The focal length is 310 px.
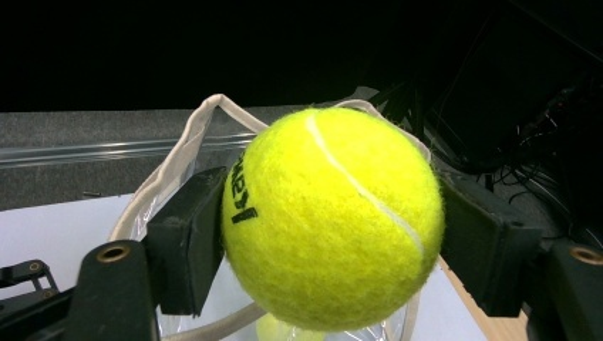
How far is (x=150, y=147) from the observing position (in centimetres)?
125.2

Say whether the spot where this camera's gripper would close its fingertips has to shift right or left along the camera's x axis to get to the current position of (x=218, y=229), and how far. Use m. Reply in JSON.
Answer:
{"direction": "left", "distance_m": 0.032}

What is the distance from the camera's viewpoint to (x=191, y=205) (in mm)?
75

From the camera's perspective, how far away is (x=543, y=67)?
1.138 meters

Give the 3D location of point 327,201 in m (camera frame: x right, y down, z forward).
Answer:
(0.006, 0.007, 0.070)

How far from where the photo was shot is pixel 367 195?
0.230 ft

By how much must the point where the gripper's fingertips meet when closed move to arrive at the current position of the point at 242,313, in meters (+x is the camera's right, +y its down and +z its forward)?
(-0.033, 0.052, 0.014)

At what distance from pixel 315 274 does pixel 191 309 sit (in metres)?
0.029

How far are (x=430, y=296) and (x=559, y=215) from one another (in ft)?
5.014

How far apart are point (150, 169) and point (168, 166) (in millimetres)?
1151

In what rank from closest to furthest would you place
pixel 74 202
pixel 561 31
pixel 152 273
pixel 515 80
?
pixel 152 273
pixel 74 202
pixel 561 31
pixel 515 80

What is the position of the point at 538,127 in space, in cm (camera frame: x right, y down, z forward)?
(119.6, -21.6, 154.4)

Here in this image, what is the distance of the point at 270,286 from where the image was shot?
0.076 metres

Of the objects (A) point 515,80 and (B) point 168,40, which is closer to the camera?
(B) point 168,40

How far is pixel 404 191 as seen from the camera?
0.242ft

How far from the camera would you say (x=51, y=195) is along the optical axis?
106.6 cm

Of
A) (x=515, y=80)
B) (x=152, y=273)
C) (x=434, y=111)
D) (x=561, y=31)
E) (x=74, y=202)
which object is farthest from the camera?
(x=434, y=111)

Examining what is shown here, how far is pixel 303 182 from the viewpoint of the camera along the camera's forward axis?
0.234ft

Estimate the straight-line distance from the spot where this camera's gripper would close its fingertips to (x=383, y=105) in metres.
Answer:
1.529

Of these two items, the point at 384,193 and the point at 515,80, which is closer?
the point at 384,193

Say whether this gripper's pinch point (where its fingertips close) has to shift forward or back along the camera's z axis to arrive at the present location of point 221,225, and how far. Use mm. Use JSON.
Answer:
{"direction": "back", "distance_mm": 25}

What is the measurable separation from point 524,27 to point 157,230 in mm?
1429

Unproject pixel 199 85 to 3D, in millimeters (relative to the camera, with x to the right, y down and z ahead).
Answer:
(-401, -334, 1224)

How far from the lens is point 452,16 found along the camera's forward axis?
43.84 inches

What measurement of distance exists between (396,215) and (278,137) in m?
0.035

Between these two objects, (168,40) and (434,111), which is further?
(434,111)

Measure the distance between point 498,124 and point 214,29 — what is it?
123.0 centimetres
